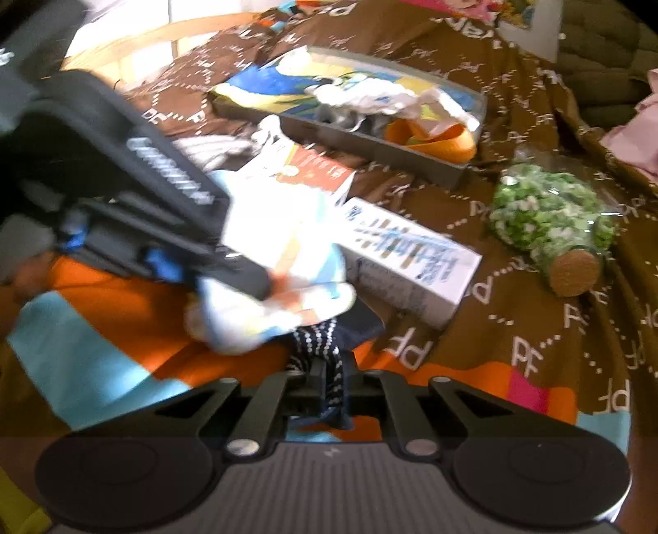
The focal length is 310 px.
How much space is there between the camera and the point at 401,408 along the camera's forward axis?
7.2 centimetres

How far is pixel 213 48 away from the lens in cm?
48.7

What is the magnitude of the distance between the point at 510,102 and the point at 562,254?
379 mm

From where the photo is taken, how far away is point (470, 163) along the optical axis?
0.323m

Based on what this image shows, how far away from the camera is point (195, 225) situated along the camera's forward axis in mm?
92

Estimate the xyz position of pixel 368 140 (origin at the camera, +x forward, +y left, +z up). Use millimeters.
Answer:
(307, -39, 159)

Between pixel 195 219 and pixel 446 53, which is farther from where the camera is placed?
pixel 446 53

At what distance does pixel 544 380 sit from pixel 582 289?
8.9 centimetres

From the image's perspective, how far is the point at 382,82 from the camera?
1.011ft

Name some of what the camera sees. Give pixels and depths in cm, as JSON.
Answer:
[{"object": "dotted sock", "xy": [318, 341], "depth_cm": 14.6}]

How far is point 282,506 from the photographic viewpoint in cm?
3.9

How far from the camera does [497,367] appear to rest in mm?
152

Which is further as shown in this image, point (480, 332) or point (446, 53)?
point (446, 53)

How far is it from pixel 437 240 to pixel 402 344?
0.258ft

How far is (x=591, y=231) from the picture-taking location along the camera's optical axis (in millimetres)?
182

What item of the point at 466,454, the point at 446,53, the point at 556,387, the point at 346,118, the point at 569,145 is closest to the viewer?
the point at 466,454

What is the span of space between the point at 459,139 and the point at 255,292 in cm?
25.1

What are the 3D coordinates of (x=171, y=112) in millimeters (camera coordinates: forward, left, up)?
(315, 215, 229)
